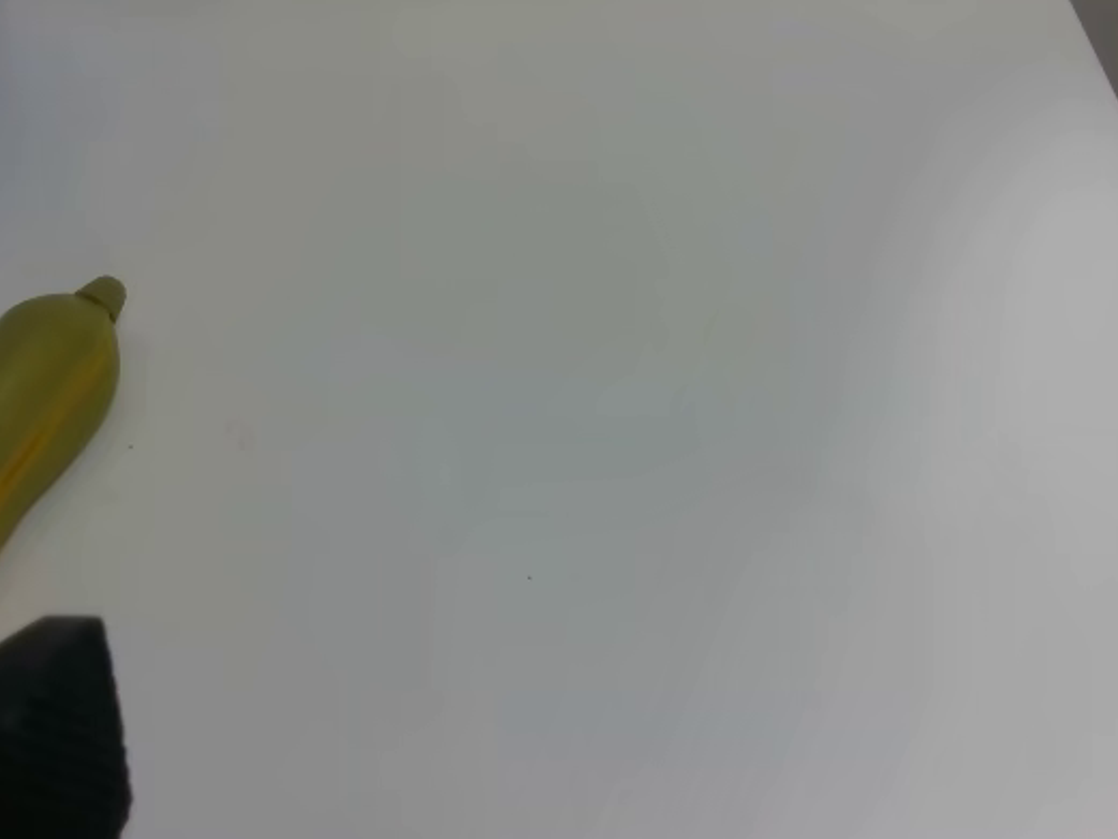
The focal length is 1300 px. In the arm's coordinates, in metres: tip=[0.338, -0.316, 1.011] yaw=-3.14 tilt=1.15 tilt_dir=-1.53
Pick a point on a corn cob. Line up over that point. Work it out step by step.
Corn cob: at (18, 430)
Spot straight below the gripper: below the picture
Gap right in the picture ≈ -0.223 m
Gap up in the picture ≈ 0.238 m
Picture right, in the arm's axes = (cos(yaw), sin(yaw)) = (cos(-3.14), sin(-3.14)) = (-1.000, -0.002)
Picture up, in the arm's axes = (-sin(yaw), cos(yaw)) = (0.002, -1.000)
Move = gap right × picture right + gap up × picture up = -0.223 × (-1.000, -0.002) + 0.238 × (0.002, -1.000) = (0.223, -0.238) m
Goal = tip + move = (0.338, -0.316) + (0.223, -0.238) = (0.561, -0.554) m
Length of the move = √(0.223² + (-0.238)²) = 0.326 m
Lined up already (within 0.02 m)? 0.326 ≥ 0.02, so no
